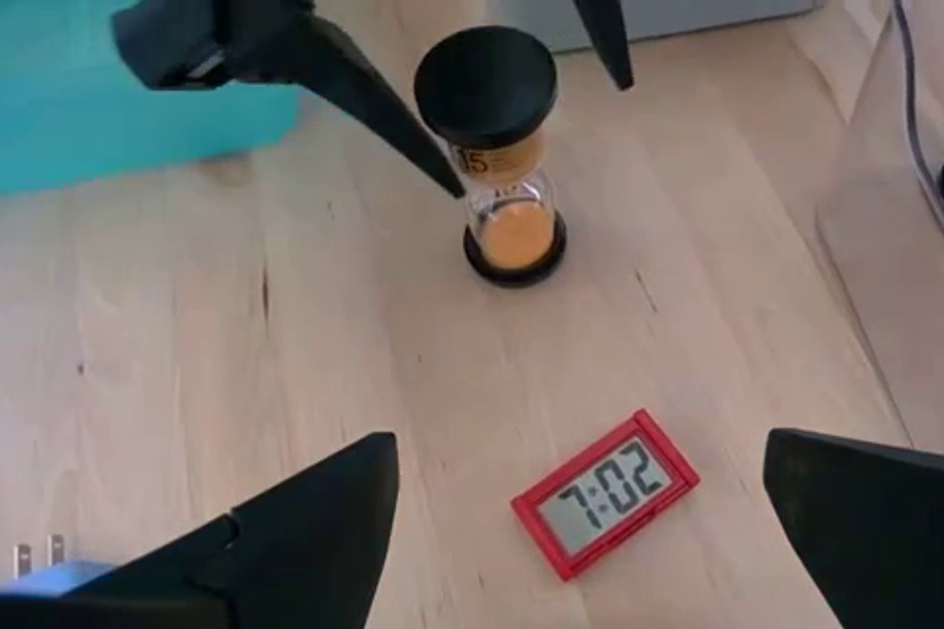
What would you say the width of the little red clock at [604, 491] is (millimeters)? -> 35 millimeters
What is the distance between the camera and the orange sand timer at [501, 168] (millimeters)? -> 215 millimeters
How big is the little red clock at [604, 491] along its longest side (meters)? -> 0.062 meters
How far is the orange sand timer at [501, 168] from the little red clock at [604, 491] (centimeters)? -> 12.1 centimeters
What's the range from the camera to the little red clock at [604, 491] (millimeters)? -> 237 millimeters
